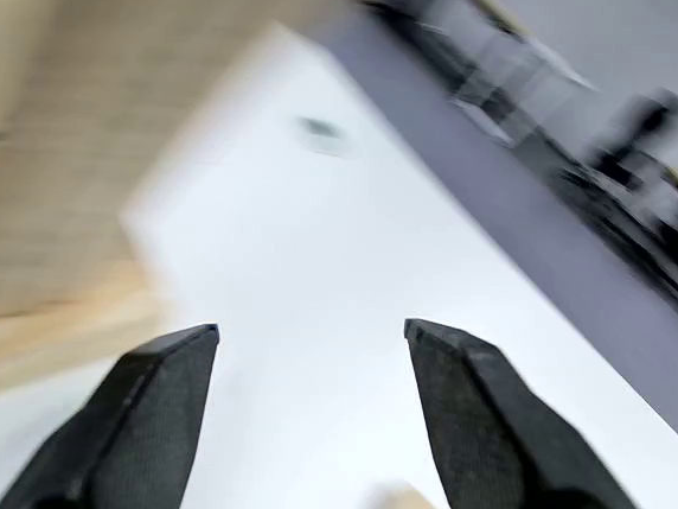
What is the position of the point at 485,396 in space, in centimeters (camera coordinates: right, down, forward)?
(2.5, 2.4, 6.0)

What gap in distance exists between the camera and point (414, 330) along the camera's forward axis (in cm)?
9.8

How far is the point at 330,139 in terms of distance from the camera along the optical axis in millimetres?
383

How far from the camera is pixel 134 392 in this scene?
59mm

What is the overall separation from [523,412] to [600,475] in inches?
0.50

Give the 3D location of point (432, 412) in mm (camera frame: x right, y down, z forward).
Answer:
(22, 38, 84)

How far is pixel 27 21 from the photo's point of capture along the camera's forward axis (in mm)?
70

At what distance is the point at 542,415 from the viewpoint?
5.7cm

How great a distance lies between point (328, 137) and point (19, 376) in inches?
12.81

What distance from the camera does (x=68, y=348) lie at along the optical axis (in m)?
0.138

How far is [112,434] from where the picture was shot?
0.052m

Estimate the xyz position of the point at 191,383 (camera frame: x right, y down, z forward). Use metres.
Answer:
(-0.035, 0.030, 0.081)

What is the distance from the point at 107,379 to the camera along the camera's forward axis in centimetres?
6.1

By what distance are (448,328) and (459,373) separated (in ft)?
0.058

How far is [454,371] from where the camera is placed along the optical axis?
0.235 ft
